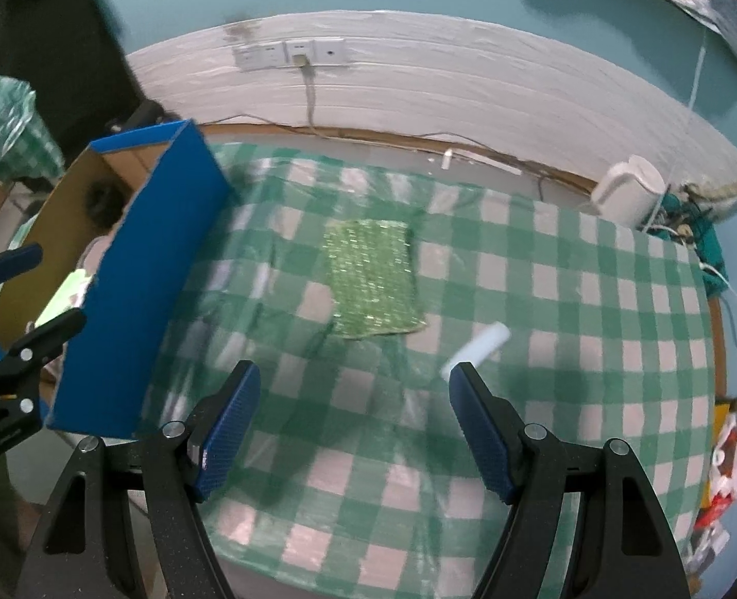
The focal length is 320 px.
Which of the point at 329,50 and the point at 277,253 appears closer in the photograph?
the point at 277,253

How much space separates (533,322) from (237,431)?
0.270 meters

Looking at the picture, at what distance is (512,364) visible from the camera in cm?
26.0

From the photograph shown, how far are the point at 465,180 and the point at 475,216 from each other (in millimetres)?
575

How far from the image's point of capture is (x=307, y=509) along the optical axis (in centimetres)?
20.7

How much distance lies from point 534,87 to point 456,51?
0.675 ft

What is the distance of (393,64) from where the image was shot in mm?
621

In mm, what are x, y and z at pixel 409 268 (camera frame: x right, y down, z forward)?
(37, -28, 285)

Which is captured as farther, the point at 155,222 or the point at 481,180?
the point at 481,180

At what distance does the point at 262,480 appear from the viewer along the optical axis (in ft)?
0.706

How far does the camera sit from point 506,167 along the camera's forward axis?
0.796 metres

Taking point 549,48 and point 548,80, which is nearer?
point 549,48

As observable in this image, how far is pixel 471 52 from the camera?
533 millimetres

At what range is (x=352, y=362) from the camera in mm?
261

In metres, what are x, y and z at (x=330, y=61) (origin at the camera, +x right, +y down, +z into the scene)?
(-0.090, -0.607, 0.645)

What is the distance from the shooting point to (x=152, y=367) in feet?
0.831

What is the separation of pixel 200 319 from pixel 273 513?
7.13 inches

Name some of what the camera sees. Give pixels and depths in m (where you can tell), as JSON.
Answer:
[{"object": "wall sockets", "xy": [290, 55], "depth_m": 0.639}, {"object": "small white tube", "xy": [476, 346], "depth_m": 0.263}, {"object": "green-and-white checked tablecloth", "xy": [599, 313], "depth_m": 0.267}, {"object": "white kettle", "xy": [628, 194]}, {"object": "green bubble-wrap sheet", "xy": [373, 277], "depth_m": 0.273}]
